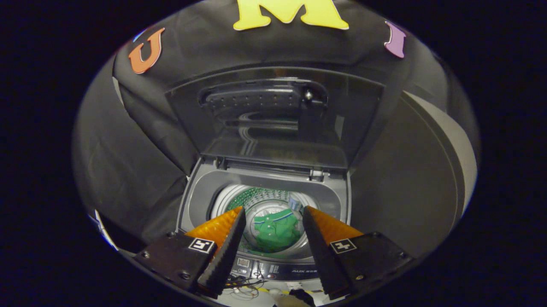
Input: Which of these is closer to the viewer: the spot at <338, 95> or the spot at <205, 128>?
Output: The spot at <338, 95> is the nearer one.
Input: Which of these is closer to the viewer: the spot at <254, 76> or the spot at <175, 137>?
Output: The spot at <254, 76> is the nearer one.
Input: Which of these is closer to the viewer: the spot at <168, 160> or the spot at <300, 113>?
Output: The spot at <300, 113> is the nearer one.
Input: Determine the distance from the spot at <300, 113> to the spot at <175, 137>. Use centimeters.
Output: approx 88.9 cm
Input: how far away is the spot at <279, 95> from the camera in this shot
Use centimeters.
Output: About 18.3 cm from the camera.
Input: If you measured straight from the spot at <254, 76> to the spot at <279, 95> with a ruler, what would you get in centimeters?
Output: That's roughly 5.0 cm.
